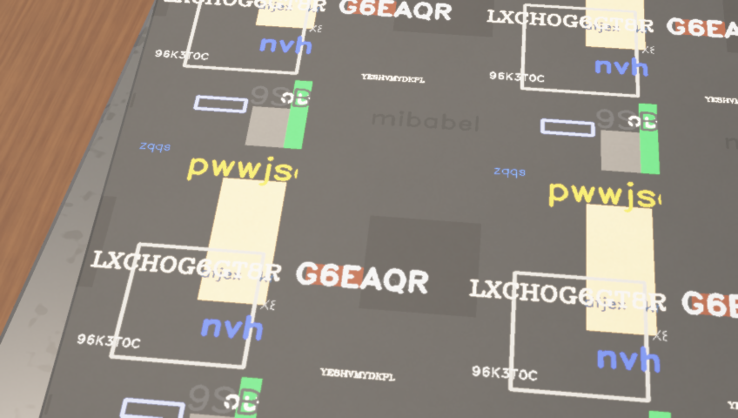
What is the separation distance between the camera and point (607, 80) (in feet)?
1.008

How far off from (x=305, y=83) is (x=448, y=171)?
0.140ft

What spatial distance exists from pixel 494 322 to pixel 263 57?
0.298ft

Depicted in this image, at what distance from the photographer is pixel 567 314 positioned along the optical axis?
0.879 ft

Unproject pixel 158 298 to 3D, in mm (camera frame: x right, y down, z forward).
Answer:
(-44, 19, 271)

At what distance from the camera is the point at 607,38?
0.315 m

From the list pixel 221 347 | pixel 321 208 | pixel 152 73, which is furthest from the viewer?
pixel 152 73

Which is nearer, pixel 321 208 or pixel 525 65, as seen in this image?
pixel 321 208

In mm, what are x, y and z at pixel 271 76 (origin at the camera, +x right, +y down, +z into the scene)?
(-23, -32, 309)

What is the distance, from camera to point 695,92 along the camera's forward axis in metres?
0.305

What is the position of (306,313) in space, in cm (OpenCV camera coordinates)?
(-1.3, 2.2, 26.9)

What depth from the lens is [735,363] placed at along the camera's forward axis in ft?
0.855

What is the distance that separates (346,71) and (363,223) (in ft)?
0.148

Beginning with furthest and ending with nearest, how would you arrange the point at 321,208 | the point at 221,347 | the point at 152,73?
the point at 152,73 > the point at 321,208 > the point at 221,347

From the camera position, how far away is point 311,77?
1.012ft

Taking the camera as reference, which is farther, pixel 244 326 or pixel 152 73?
pixel 152 73

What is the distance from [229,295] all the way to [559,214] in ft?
0.241

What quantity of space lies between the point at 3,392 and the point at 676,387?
0.558 ft

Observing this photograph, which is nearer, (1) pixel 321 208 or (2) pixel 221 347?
(2) pixel 221 347

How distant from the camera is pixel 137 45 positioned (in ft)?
1.320

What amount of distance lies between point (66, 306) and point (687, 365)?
0.167 meters

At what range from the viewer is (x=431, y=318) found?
268 millimetres

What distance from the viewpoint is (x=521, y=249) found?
27.8 cm
